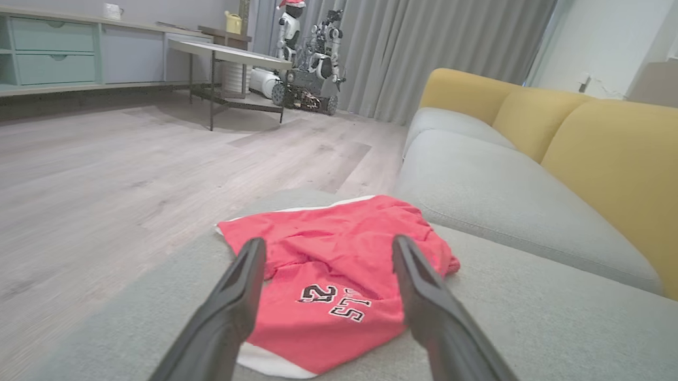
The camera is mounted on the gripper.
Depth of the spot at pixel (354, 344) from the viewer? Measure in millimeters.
about 239 mm
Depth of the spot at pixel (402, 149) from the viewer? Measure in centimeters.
about 268 cm
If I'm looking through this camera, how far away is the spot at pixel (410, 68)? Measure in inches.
about 143 in
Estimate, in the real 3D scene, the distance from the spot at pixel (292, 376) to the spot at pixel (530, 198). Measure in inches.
about 31 in
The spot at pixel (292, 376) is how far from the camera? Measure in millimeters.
about 218 mm
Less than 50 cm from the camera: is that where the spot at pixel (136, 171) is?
nope
